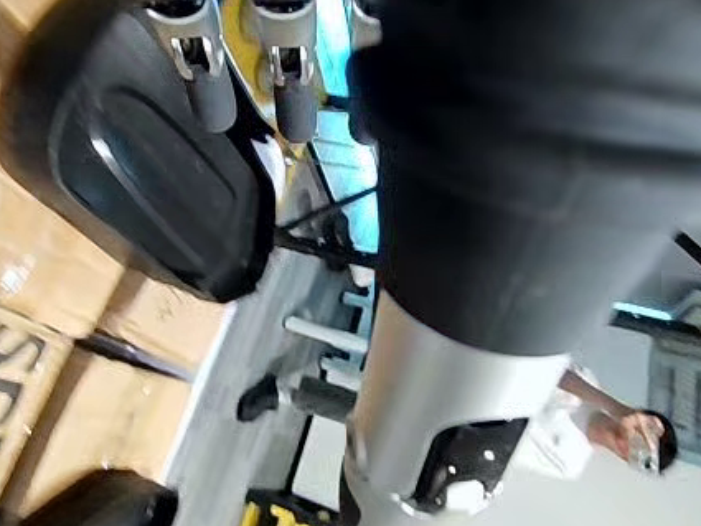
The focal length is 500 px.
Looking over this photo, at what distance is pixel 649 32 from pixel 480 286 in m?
0.040

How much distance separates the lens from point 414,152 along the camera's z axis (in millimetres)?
76

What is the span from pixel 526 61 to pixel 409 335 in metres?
0.051

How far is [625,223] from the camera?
6.8 centimetres

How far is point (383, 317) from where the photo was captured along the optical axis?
3.98 inches

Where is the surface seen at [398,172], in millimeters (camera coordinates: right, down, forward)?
(8, -14, 78)

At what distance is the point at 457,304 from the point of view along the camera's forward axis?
0.083m

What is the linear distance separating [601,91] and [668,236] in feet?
0.095

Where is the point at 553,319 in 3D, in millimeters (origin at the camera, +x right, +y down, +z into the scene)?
(35, 10, 86)

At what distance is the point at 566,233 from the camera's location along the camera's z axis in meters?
0.070

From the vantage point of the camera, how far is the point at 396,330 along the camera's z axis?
0.097 meters

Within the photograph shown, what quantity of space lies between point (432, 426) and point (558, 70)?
0.073 meters

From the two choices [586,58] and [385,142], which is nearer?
[586,58]

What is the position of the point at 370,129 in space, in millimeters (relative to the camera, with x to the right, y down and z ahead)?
(3, -22, 81)

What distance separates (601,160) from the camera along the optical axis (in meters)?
0.062

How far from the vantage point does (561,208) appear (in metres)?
0.067

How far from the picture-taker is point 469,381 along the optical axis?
3.66 inches

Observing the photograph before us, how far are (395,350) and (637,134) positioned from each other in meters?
0.058

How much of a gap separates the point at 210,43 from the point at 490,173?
119 mm

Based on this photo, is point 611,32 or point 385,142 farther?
point 385,142

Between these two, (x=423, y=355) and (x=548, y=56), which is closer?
(x=548, y=56)
